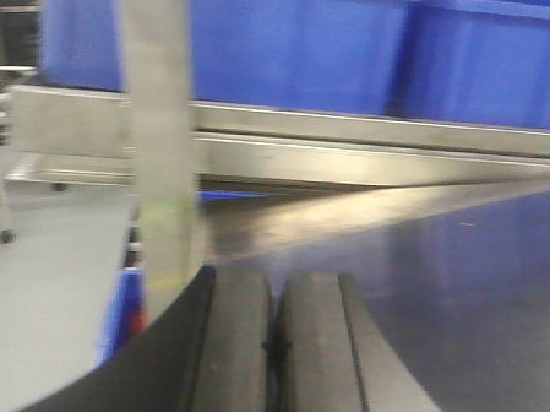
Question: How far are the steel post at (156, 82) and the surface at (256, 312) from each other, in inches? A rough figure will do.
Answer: 19 in

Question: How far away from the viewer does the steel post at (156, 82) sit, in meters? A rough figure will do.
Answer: 0.54 m

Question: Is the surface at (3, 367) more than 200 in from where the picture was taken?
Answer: no

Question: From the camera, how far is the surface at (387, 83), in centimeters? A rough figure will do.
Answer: 77 cm

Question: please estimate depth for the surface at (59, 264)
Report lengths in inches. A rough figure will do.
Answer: 89 in

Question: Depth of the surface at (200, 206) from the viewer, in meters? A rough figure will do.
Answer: 0.64 m

